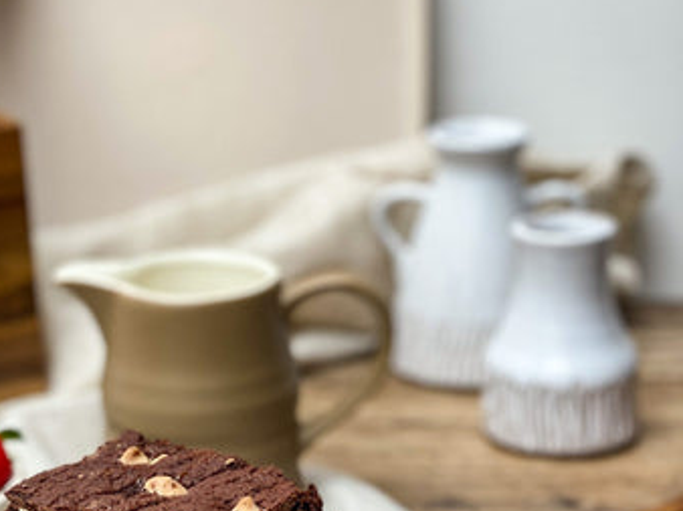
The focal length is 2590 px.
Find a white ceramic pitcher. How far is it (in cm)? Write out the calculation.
Location: (457, 247)
Edge pixels: (423, 382), (492, 118)
Apparent size = sqrt((492 - 423)^2 + (382 - 118)^2) = 273 px
Real size ≈ 12.0 cm
Depth = focal length * real size / apparent size = 2590 * 12.0 / 273 = 113.8 cm
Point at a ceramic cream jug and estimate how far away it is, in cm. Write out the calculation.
Location: (213, 350)
Edge pixels: (55, 277), (366, 394)
Apparent size = sqrt((366 - 55)^2 + (394 - 277)^2) = 332 px
Real size ≈ 12.4 cm
Depth = focal length * real size / apparent size = 2590 * 12.4 / 332 = 96.7 cm
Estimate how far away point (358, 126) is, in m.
1.250
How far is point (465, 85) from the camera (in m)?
1.248
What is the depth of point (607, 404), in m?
1.065
